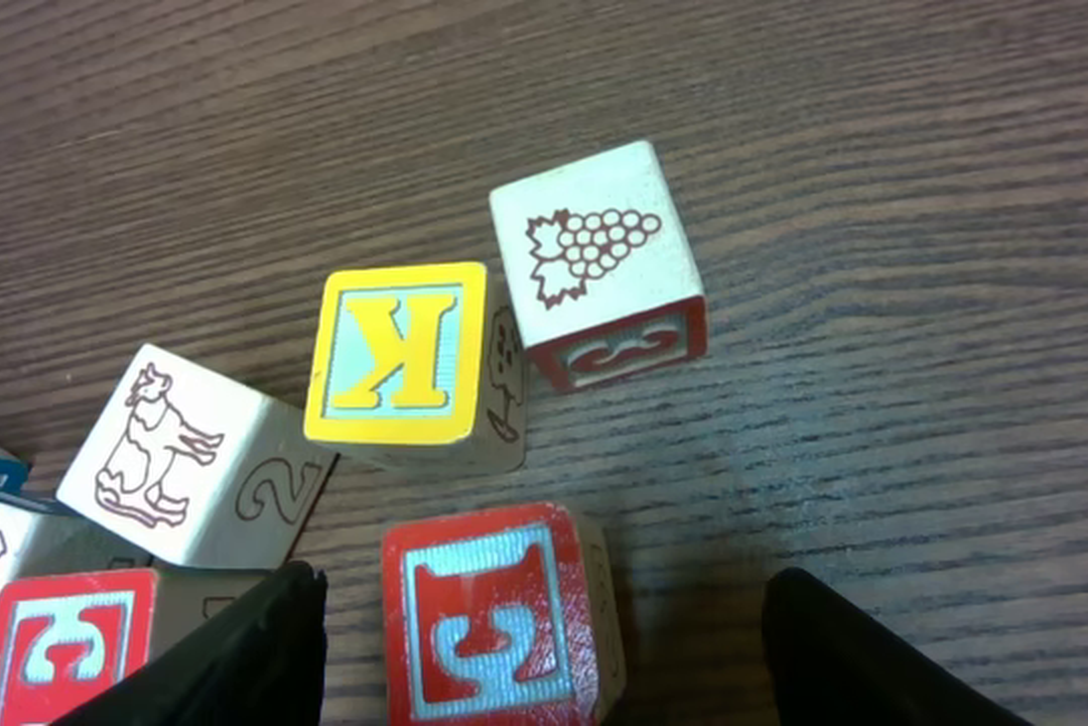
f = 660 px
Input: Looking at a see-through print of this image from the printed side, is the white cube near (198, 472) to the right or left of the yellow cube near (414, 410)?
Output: Left.
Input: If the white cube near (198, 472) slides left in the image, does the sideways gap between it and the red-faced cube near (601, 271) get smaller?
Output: No.
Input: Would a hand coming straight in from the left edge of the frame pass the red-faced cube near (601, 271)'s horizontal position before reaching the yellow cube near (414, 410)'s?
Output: No.
